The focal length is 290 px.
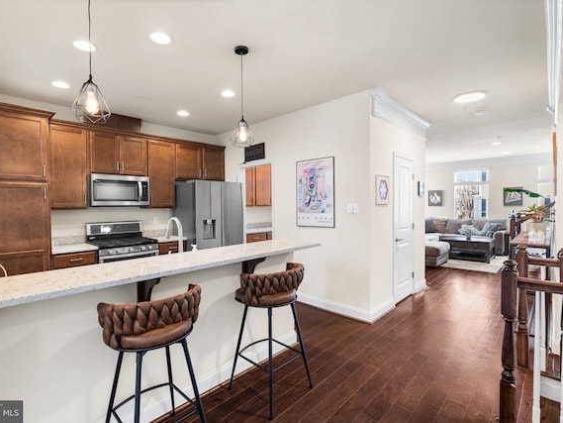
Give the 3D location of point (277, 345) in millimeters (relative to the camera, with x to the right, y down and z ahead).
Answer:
(-41, 1245, 2704)

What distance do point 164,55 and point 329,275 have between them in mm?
3043

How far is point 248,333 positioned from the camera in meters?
2.45

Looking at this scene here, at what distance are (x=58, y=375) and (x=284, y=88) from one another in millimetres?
3108

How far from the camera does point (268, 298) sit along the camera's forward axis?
201 cm

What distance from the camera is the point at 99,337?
1.58 m

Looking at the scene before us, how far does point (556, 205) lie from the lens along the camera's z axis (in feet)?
10.7

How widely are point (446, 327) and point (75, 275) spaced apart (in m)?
3.61

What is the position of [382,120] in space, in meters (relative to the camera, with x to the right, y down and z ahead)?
(1.25, -1.13, 3.65)

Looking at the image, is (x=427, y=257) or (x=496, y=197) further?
(x=496, y=197)

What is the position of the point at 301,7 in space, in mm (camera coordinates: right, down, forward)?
(129, -1357, 1936)

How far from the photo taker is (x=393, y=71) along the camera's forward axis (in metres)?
2.93

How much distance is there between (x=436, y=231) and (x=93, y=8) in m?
9.66

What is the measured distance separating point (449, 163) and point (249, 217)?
7.48 m

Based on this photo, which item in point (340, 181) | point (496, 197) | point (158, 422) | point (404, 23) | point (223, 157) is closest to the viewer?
point (158, 422)

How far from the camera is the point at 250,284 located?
2.00 meters

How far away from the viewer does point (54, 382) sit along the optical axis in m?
1.43

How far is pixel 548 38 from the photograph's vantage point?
199cm

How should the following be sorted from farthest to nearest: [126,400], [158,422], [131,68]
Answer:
[131,68] > [158,422] > [126,400]

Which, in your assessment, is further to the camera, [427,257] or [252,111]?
[427,257]

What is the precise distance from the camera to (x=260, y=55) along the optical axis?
254 centimetres

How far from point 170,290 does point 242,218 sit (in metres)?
3.13

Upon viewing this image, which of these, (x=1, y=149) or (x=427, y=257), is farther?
(x=427, y=257)
